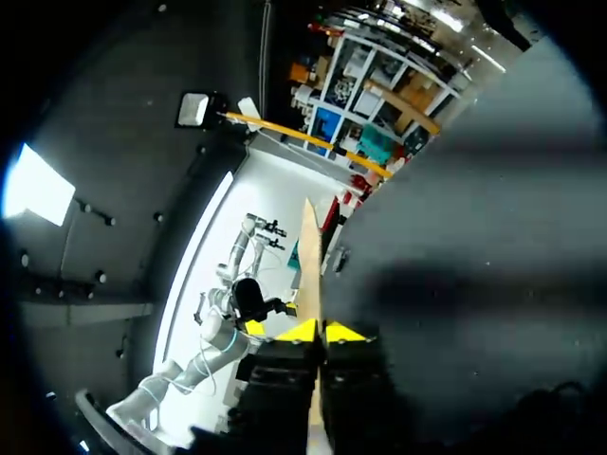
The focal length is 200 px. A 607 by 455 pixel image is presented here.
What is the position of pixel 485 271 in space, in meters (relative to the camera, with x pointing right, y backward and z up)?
(0.151, -0.131, -0.025)

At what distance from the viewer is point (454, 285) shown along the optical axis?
0.536ft

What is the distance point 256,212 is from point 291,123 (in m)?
1.889

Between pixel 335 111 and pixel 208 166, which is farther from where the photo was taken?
pixel 208 166

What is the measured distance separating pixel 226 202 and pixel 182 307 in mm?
2043

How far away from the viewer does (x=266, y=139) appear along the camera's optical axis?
135.28 inches

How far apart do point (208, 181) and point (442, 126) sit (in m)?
3.720

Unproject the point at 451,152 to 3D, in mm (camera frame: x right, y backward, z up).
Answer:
(214, -238, 146)

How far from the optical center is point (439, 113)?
65.83 inches

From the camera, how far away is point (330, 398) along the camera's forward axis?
5.4 centimetres

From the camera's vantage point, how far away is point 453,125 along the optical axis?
0.800 feet

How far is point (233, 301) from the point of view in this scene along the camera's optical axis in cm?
43.0

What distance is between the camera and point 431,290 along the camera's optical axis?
19.7 cm

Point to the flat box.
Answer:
(312, 256)

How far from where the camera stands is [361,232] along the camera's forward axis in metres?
0.564

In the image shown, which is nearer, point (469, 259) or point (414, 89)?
point (469, 259)

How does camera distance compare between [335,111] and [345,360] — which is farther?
[335,111]

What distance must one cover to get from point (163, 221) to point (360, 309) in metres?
3.582
